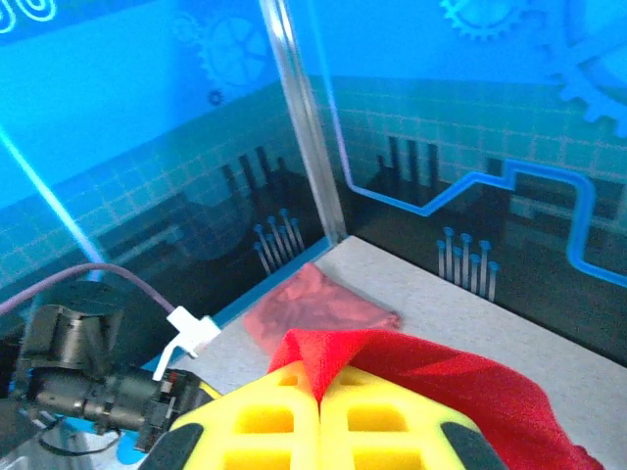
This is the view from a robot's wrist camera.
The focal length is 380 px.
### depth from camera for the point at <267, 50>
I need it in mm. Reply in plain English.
The depth is 753 mm.

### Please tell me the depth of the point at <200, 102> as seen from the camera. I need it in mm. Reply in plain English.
Maybe 707 mm.

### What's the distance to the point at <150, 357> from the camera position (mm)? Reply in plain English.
About 822 mm.

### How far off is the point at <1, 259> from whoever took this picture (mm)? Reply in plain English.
About 596 mm.

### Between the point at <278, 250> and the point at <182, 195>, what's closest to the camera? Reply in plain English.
The point at <182, 195> is nearer the lens.

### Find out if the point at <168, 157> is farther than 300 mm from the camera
yes

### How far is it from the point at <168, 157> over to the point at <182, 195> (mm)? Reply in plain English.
roughly 79 mm

